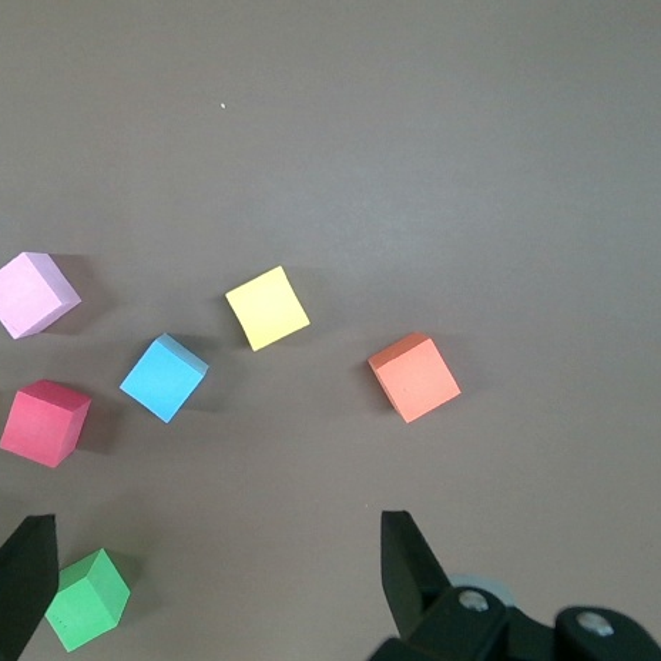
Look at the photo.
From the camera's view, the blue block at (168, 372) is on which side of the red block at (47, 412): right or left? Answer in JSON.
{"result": "right"}
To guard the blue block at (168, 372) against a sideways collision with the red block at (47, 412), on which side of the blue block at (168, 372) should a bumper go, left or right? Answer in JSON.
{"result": "left"}
